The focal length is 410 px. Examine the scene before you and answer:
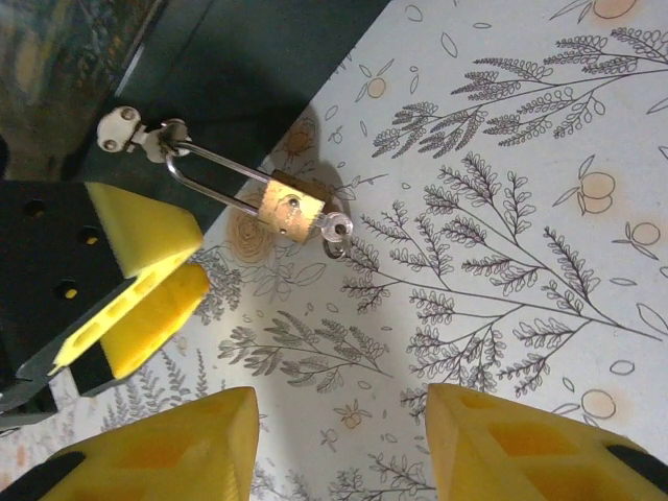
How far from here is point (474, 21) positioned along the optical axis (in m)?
0.159

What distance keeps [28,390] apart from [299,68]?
0.523 ft

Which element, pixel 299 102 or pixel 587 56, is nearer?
pixel 587 56

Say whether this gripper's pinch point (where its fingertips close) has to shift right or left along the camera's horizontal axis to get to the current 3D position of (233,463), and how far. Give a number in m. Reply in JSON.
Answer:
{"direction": "left", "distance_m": 0.020}

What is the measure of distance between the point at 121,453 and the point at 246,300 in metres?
0.160

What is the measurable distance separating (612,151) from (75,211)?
16.9 centimetres

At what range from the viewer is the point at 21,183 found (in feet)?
0.399

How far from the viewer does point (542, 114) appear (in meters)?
0.142

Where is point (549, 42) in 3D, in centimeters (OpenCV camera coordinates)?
(7.5, -7.3, 14.2)

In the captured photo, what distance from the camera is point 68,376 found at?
13.70 inches

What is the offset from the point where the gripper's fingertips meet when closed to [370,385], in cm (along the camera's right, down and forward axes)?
(1.3, 2.3, 8.2)

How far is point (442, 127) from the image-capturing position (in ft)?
0.537

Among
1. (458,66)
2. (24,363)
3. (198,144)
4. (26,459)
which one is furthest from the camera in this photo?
(26,459)

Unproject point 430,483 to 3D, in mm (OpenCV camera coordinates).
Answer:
(36, 91, 157)

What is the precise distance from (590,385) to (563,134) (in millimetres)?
83

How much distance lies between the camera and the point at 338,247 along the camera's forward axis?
18.9cm

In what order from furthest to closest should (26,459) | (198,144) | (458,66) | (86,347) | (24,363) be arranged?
(26,459) → (198,144) → (458,66) → (86,347) → (24,363)

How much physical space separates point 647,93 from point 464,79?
0.060 metres

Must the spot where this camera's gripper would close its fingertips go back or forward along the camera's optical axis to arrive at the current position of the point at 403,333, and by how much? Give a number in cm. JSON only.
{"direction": "forward", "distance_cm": 7.4}

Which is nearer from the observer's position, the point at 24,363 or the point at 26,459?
the point at 24,363

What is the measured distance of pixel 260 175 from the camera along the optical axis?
173 mm

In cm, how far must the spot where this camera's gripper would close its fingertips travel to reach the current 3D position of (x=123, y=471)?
4.7

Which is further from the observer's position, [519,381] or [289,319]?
[289,319]

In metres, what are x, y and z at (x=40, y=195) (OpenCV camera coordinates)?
(-0.089, -0.016, 0.121)

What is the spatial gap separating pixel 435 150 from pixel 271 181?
0.223 ft

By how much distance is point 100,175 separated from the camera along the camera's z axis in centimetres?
17.1

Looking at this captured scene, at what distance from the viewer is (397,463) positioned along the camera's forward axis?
165 millimetres
